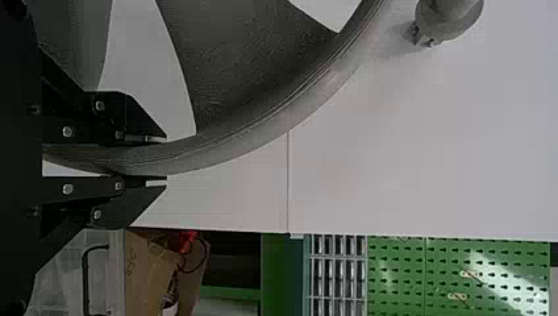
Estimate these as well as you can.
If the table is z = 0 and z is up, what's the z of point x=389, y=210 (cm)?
It's 0.0 cm up.
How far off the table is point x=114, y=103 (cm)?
It's 31.2 cm up.
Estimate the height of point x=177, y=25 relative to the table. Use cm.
It's 29.1 cm up.
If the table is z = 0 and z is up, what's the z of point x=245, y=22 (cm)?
Its height is 28.6 cm.
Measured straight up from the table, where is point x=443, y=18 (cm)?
It's 8.0 cm up.
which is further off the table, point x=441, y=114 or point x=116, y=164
Point x=116, y=164 is higher.
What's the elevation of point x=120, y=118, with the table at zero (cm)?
Its height is 31.0 cm.
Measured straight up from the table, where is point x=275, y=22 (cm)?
It's 28.5 cm up.
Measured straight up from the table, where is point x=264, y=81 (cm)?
It's 28.6 cm up.
